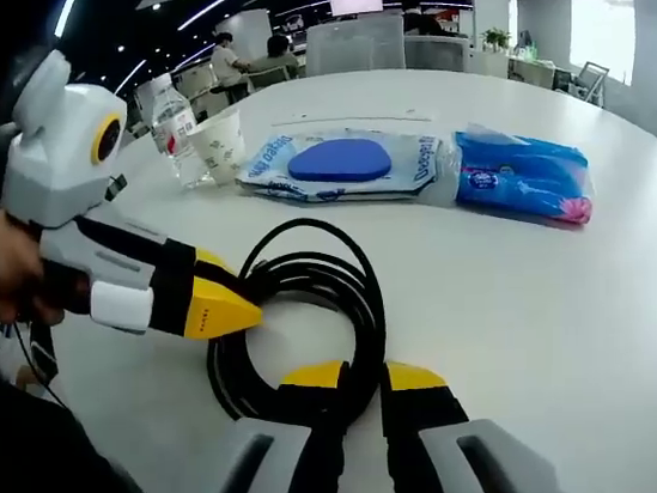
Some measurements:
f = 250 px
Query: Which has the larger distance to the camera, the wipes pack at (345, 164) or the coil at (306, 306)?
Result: wipes pack
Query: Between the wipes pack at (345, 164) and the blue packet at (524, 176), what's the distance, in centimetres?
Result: 17.8
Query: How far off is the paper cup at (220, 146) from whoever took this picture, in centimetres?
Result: 27.8
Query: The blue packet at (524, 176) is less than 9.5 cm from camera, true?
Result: no
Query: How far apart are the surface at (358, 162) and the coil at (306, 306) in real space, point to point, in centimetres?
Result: 16.2
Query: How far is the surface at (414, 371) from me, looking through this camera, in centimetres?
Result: 9.3
